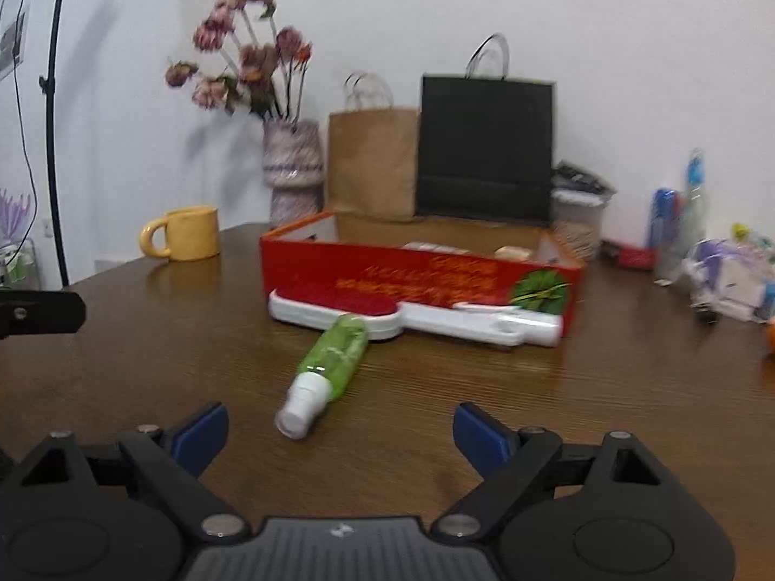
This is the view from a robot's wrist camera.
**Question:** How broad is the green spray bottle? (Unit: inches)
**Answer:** Approx. 1.3 inches.

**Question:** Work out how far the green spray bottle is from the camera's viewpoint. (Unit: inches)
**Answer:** Approx. 10.4 inches.

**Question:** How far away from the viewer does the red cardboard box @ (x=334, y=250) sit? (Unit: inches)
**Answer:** Approx. 15.5 inches.

